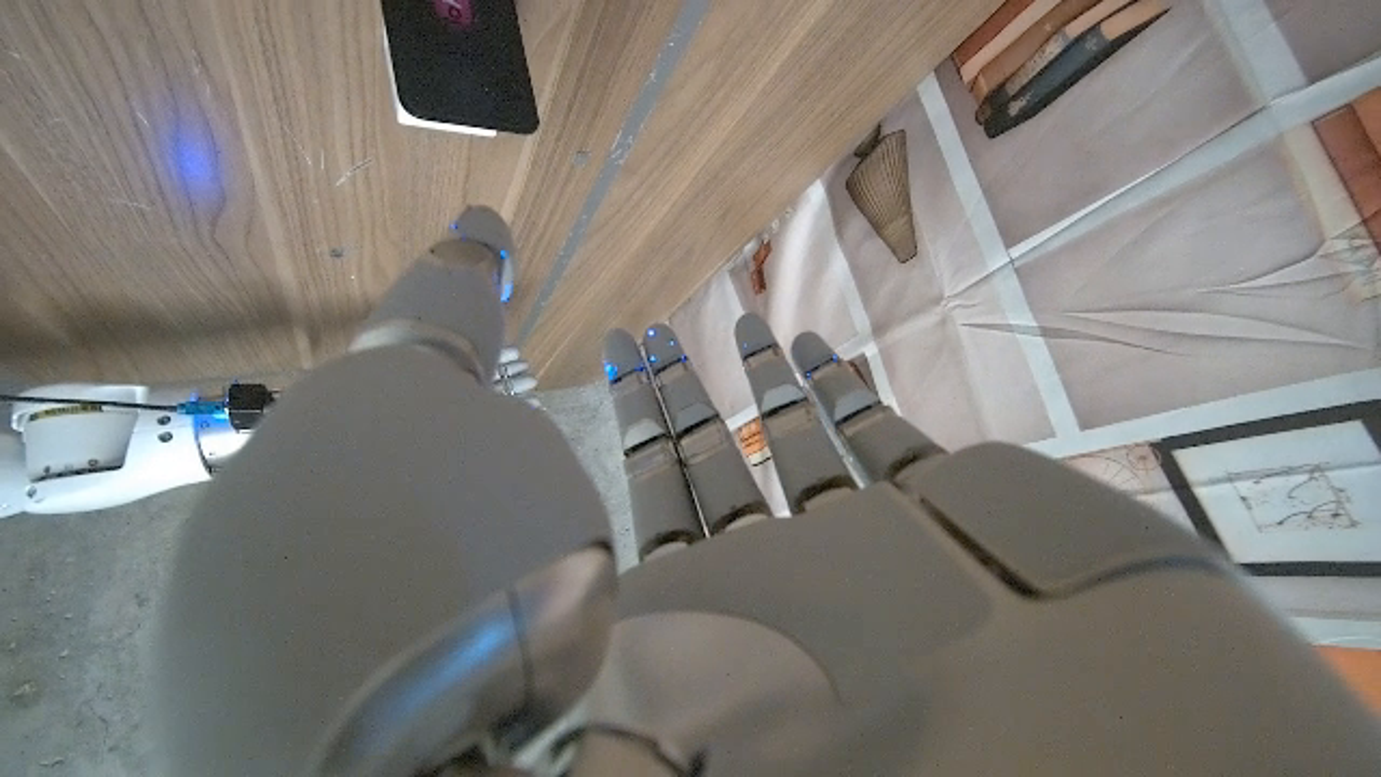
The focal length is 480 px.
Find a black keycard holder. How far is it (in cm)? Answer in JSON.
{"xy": [460, 61], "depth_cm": 23.1}
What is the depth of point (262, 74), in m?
0.274
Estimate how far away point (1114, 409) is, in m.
0.379
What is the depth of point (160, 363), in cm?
49.8
